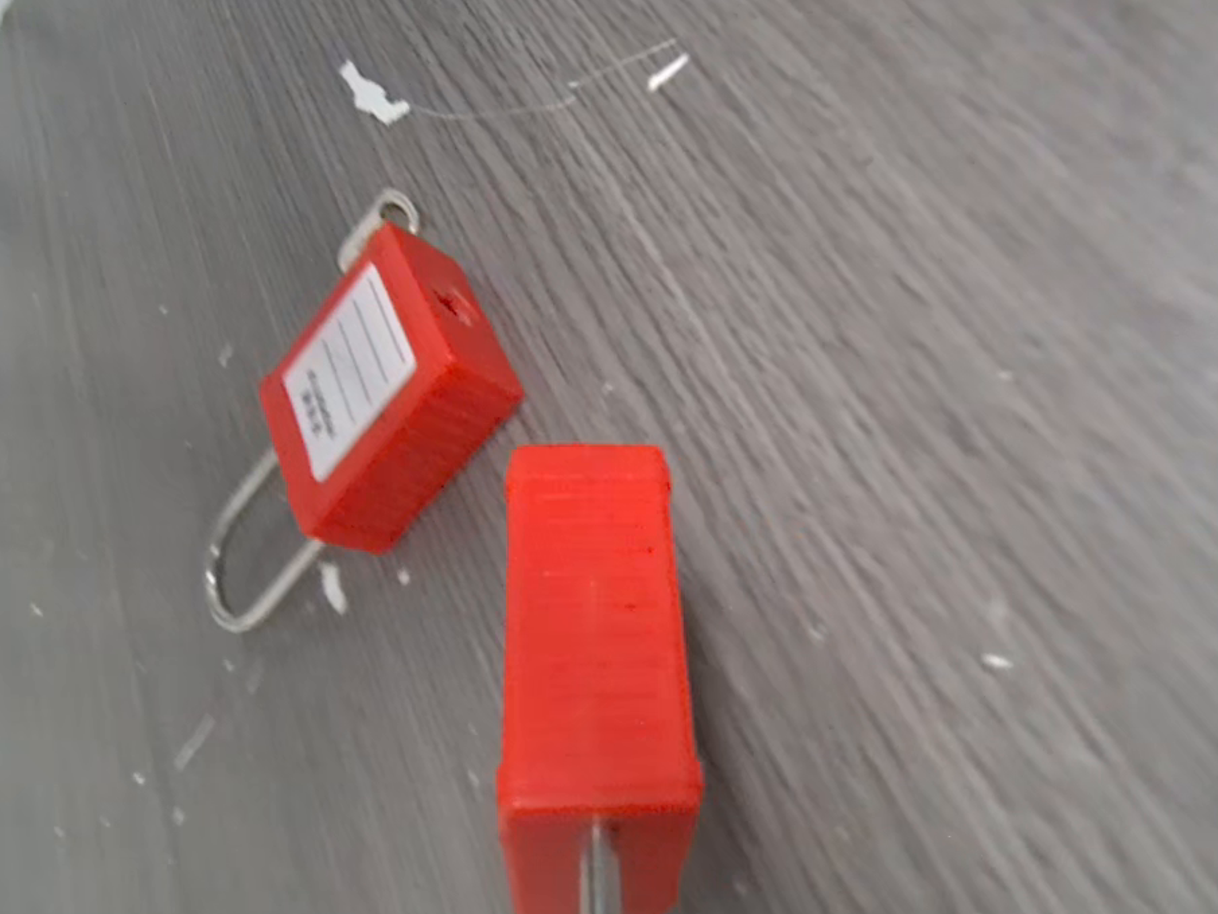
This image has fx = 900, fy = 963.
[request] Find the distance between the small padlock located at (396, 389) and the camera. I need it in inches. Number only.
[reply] 6.3
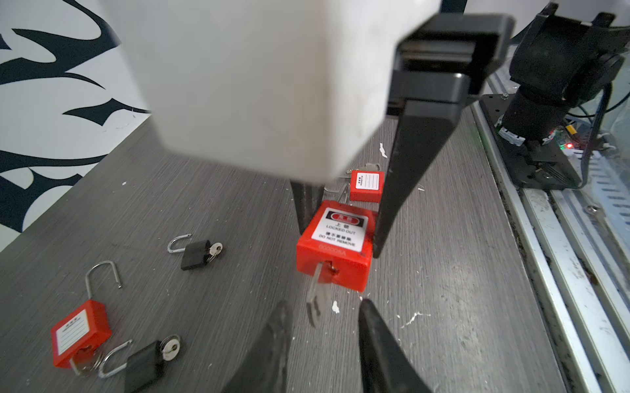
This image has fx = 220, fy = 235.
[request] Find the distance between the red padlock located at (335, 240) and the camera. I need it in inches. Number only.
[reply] 4.5
